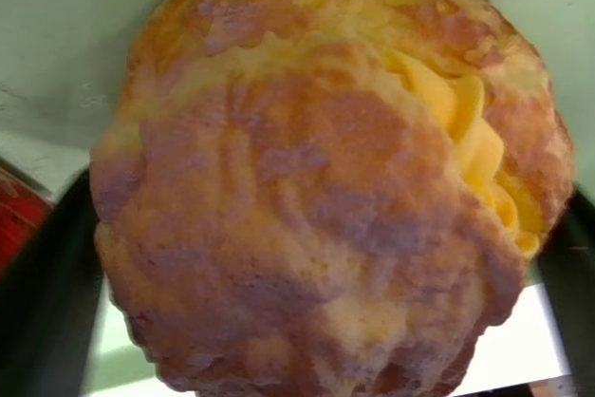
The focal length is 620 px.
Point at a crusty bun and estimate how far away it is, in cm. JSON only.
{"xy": [333, 149], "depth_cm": 6.9}
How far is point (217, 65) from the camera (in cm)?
7.5
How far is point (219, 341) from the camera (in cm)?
7.9
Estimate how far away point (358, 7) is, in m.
0.077
